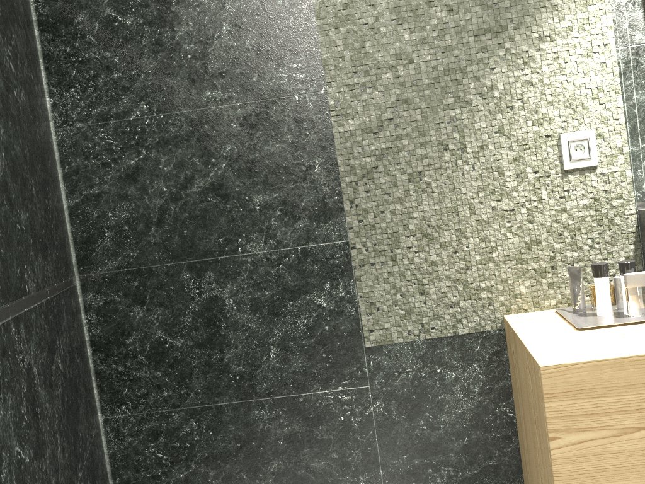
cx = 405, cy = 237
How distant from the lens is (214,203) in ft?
6.68

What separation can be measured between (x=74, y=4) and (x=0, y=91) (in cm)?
86

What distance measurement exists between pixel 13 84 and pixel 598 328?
5.92 ft

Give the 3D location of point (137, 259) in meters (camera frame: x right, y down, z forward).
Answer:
(-1.00, 0.08, 2.06)

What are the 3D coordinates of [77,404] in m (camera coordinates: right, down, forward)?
(-1.02, 0.52, 1.71)

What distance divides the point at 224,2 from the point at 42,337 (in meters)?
1.29

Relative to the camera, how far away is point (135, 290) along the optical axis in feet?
6.78

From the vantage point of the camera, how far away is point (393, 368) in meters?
2.05

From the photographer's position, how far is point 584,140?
6.43ft

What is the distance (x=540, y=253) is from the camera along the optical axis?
200cm

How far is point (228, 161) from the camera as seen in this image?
6.65ft

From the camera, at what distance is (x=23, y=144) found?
1.51m

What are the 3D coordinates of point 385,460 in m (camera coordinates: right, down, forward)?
(-0.07, 0.84, 2.07)

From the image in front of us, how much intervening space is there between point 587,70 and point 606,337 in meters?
0.97

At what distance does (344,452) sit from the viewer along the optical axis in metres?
2.07

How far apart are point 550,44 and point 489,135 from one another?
1.27 feet

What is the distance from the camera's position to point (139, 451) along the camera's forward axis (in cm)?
210

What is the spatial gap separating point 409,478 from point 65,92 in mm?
1919
